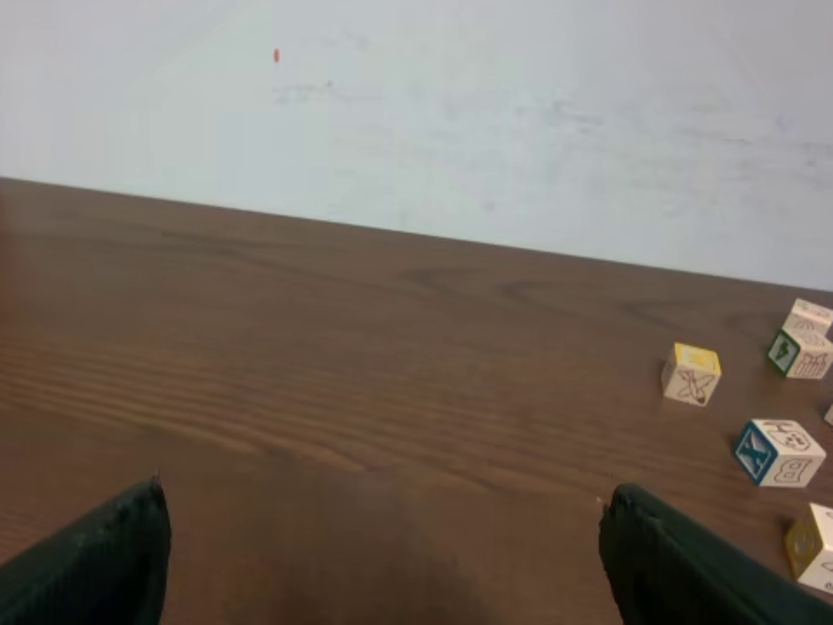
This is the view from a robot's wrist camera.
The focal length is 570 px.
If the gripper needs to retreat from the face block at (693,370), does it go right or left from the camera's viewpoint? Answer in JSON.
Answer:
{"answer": "left"}
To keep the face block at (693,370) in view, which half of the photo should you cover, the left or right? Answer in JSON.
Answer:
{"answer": "left"}
